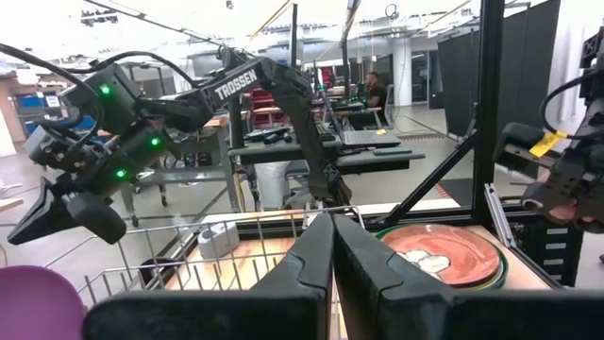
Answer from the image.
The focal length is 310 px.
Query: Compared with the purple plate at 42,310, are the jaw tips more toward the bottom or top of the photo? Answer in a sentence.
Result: The jaw tips are closer to the top edge than the purple plate at 42,310.
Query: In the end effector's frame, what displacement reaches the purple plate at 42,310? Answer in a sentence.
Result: Measured from the fingertips in the gripper frame, the purple plate at 42,310 lies 31.2 centimeters left, 21.2 centimeters down and 17.6 centimeters forward.
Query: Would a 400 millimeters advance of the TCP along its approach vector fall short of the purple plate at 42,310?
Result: No.
